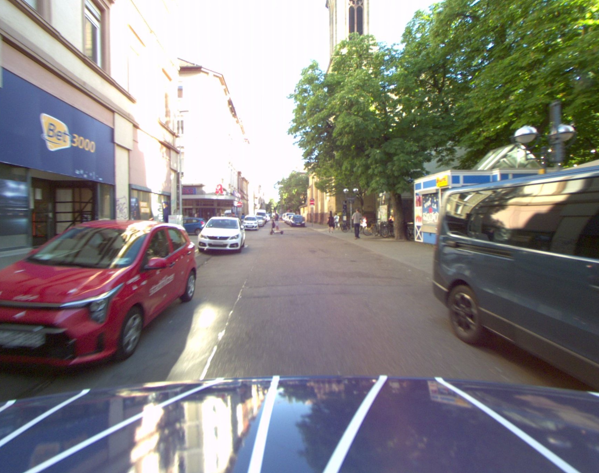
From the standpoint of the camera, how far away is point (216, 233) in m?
12.8

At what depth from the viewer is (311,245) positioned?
16.6m

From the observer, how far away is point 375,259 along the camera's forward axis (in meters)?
11.9

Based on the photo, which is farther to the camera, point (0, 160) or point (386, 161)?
point (386, 161)

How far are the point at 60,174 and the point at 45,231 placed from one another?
249cm

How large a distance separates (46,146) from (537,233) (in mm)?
9133

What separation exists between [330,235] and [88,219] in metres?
17.5

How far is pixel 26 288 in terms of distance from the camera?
3155mm

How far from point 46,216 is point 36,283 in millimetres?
8837

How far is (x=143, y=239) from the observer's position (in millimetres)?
4354

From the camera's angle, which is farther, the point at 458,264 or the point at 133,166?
the point at 133,166

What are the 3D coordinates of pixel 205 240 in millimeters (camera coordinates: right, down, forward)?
(-3869, 140, 12590)

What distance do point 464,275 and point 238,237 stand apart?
399 inches

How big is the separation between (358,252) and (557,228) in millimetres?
10069

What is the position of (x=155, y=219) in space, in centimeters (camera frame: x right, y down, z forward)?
(-710, -86, 1490)

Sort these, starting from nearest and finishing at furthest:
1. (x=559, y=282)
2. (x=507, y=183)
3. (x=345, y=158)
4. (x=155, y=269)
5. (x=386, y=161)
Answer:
(x=559, y=282) → (x=155, y=269) → (x=507, y=183) → (x=386, y=161) → (x=345, y=158)

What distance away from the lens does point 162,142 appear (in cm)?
1398

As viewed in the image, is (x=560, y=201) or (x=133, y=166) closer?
(x=560, y=201)

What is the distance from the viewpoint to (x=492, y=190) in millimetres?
12627

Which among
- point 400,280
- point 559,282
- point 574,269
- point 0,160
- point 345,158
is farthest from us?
point 345,158

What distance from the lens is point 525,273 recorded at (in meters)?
3.02

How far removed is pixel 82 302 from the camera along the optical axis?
3.08m

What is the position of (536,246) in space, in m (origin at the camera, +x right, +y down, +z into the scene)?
(2.19, 0.08, 3.14)
